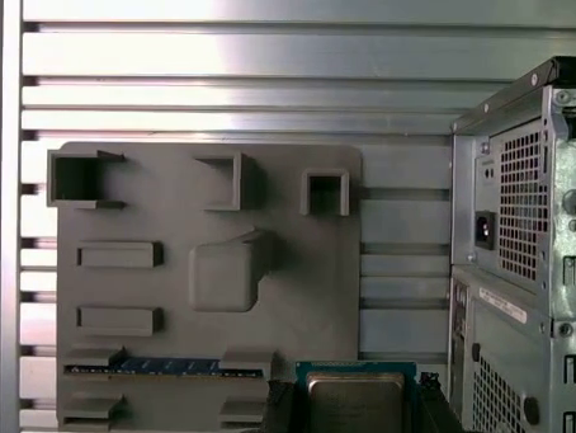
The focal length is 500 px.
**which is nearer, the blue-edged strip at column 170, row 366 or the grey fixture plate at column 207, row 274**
The grey fixture plate

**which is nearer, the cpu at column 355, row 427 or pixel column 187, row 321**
The cpu at column 355, row 427

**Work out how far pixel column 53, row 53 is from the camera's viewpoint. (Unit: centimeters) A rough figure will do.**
38 centimeters

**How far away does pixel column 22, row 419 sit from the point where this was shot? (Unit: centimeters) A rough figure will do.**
39 centimeters

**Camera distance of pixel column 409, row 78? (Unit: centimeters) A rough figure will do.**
36 centimeters

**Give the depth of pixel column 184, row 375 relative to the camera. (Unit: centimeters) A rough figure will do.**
34 centimeters

